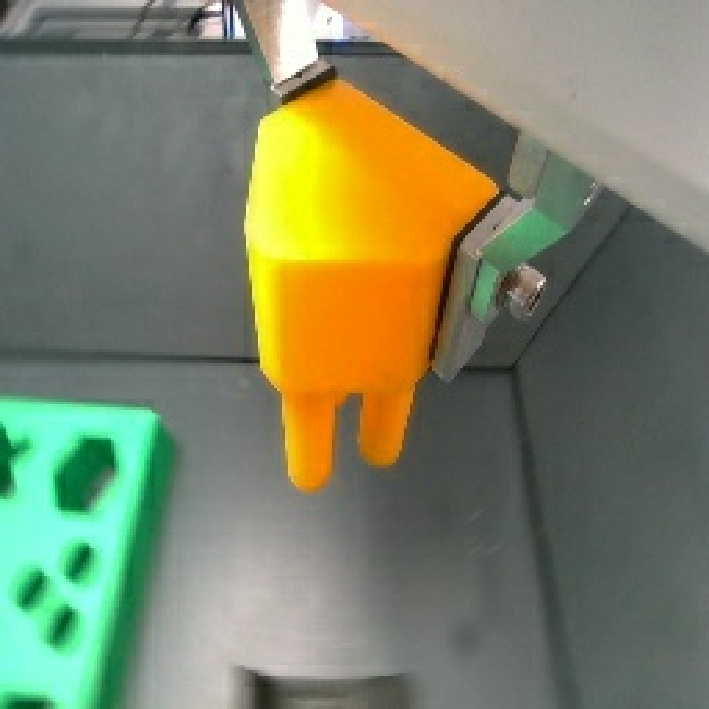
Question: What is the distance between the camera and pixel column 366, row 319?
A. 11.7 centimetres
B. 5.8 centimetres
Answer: A

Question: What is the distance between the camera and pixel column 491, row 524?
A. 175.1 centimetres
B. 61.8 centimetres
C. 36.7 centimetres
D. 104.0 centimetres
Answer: C

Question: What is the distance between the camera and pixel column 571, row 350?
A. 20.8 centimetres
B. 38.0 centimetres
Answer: B

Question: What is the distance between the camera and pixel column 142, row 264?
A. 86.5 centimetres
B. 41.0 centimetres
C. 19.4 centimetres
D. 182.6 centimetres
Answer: B

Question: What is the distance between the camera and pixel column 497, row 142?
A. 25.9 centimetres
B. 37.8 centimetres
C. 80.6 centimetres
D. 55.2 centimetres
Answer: B

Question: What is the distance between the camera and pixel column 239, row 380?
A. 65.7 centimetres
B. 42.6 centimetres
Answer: B

